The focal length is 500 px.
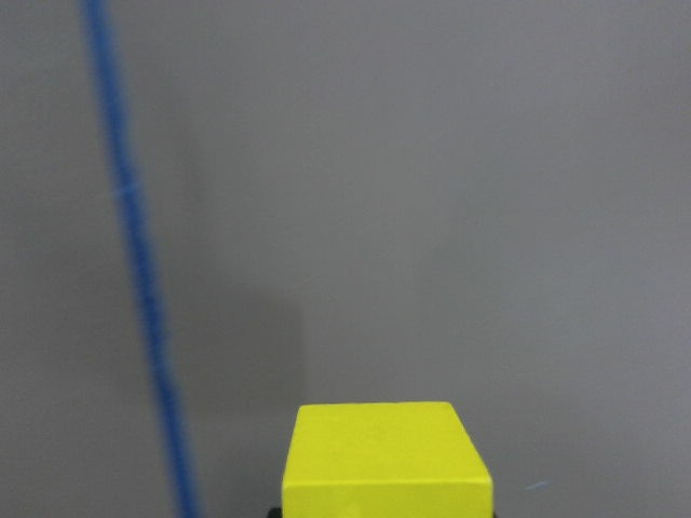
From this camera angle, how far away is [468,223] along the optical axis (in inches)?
8.64

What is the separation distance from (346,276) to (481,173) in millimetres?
74

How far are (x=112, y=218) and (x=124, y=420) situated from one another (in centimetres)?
8.7

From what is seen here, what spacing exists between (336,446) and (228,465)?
0.110 m

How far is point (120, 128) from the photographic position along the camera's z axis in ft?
0.657

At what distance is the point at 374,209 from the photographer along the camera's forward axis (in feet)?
0.704

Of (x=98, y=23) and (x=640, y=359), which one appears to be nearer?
(x=98, y=23)

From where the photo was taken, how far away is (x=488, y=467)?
23.6cm

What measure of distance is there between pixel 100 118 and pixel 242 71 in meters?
0.059

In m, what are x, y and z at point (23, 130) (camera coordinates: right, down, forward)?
(-0.127, -0.052, 0.197)

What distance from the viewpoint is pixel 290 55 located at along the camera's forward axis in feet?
0.665

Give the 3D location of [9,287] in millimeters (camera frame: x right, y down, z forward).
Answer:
(-138, 11, 205)

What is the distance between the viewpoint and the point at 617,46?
21.4cm

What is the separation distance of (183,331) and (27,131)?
100 mm

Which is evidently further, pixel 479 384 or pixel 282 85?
pixel 479 384

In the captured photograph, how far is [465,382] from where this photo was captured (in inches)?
9.07

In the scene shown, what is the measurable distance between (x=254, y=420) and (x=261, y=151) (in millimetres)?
117

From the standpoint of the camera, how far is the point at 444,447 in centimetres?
13.5

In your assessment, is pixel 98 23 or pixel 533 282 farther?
pixel 533 282

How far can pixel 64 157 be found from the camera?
0.200m

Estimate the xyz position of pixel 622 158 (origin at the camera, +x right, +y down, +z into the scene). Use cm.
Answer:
(12.3, -4.6, 22.2)
